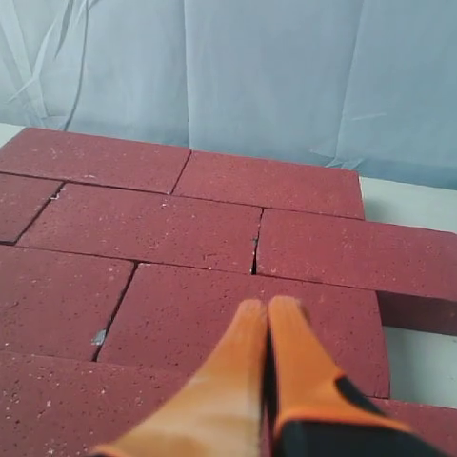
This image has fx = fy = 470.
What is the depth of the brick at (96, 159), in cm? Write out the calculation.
Physical span ≈ 23.5 cm
Endpoints: (1, 147), (180, 171)
Span in pixels = √((180 - 1)² + (171 - 147)²) = 181 px
Distance = focal length · physical span / span in pixels = 470 · 23.5 / 181 = 61.0 cm
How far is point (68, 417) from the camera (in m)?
0.336
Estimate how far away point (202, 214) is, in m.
0.545
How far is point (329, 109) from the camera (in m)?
0.728
